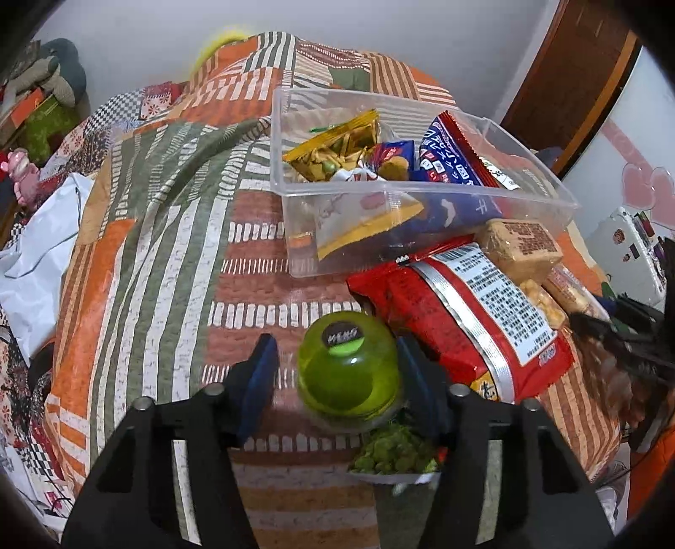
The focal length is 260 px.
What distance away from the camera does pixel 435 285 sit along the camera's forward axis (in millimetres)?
119

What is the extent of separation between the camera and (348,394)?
9.4cm

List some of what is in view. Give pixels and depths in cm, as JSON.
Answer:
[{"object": "snack bag", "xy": [469, 322], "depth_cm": 10.4}, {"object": "jelly cup", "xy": [348, 370], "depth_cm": 9.4}, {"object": "bin", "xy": [295, 237], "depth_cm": 13.0}]

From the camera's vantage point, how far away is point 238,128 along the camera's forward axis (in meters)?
0.22

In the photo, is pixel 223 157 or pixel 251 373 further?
pixel 223 157

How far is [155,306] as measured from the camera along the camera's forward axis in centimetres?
13.7

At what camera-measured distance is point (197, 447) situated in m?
0.05

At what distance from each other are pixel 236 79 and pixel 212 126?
0.846 feet

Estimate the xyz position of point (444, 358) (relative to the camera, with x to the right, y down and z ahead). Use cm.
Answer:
(4.4, 3.6, 9.8)

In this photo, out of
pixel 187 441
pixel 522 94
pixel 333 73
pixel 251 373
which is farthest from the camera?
pixel 522 94

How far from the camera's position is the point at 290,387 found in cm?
12.2

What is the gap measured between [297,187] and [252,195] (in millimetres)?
112

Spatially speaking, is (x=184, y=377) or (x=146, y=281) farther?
(x=146, y=281)

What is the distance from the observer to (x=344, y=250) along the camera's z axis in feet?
0.49

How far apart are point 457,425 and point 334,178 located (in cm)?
13.0

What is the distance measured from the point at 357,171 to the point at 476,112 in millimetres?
2340

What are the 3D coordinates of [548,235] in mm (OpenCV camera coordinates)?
(164, -30, 152)

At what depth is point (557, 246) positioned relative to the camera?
0.480 ft
